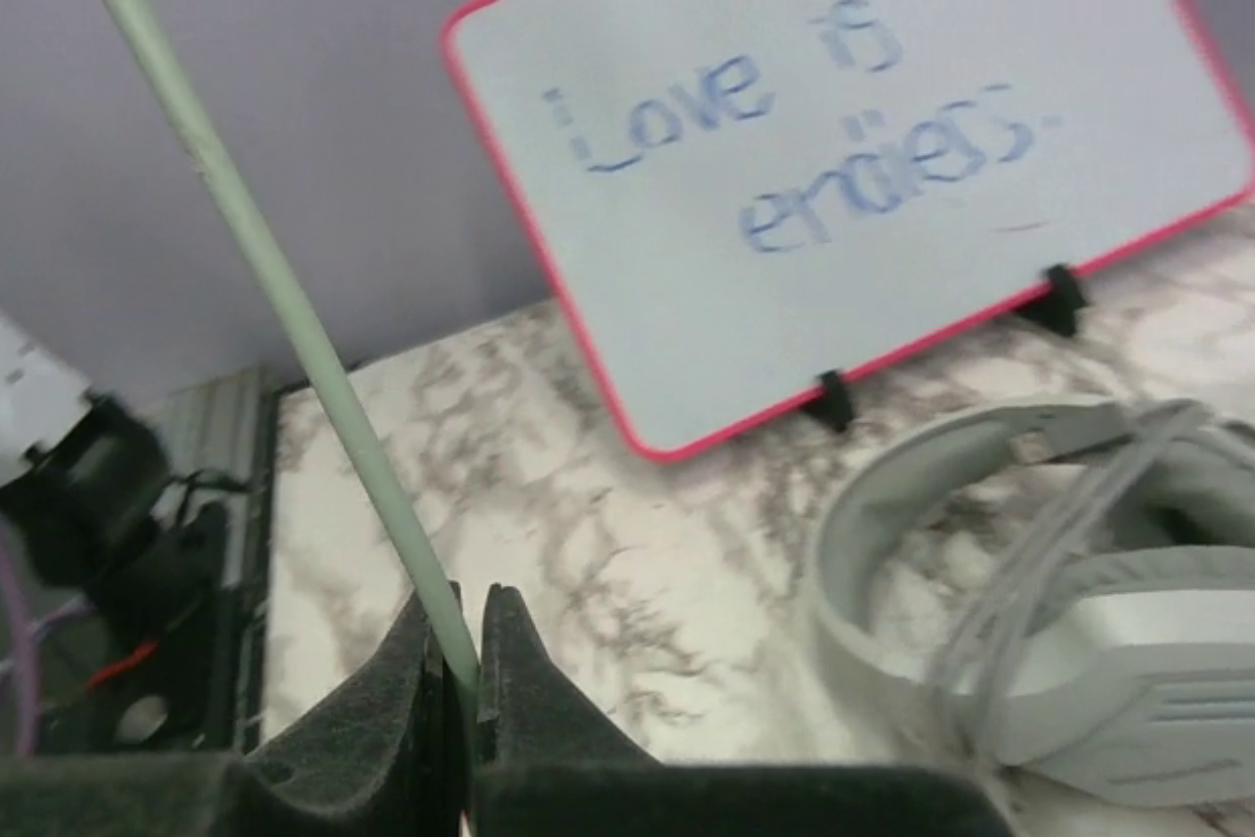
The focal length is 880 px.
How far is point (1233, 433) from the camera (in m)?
0.325
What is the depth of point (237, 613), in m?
0.544
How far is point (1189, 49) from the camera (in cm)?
52.3
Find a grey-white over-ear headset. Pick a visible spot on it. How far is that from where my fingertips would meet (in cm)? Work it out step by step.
Where the fingertips would meet: pixel (477, 602), depth: about 14.9 cm
Grey-white over-ear headset: pixel (1179, 692), depth: about 26.8 cm
Forward = object depth - fingertip depth = 26.8 - 14.9 = 11.9 cm
Right of the fingertips: about 21.3 cm
Down from the fingertips: about 4.4 cm
Total distance = sqrt(forward^2 + right^2 + down^2) = sqrt(11.9^2 + 21.3^2 + 4.4^2) = 24.8 cm
